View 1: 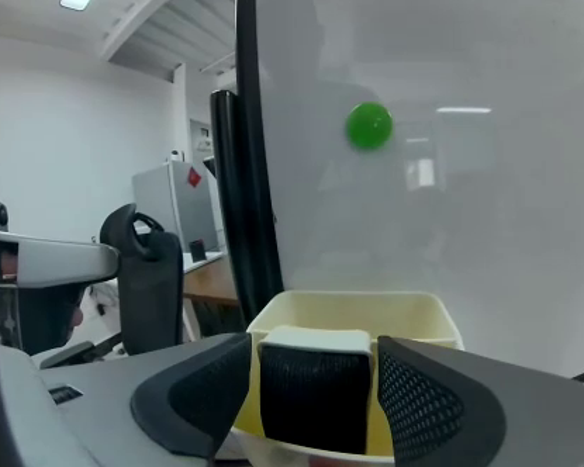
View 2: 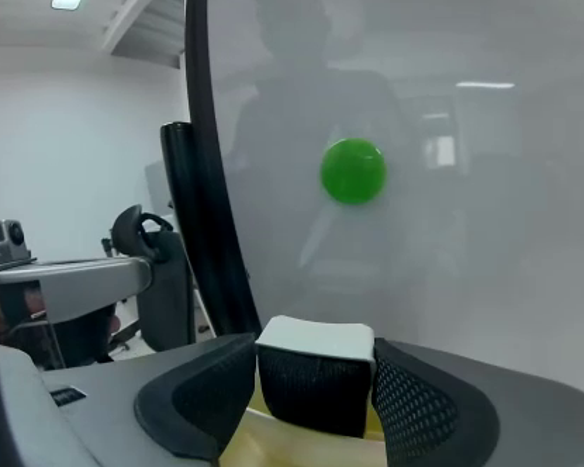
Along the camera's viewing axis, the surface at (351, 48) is 79mm out.
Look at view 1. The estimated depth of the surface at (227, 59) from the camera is 2370mm.
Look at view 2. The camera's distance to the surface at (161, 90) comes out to 2105mm.
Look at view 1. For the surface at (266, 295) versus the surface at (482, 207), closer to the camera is the surface at (482, 207).
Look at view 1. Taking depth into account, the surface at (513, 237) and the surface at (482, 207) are 37mm apart.
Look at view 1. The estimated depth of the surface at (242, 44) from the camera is 138mm.
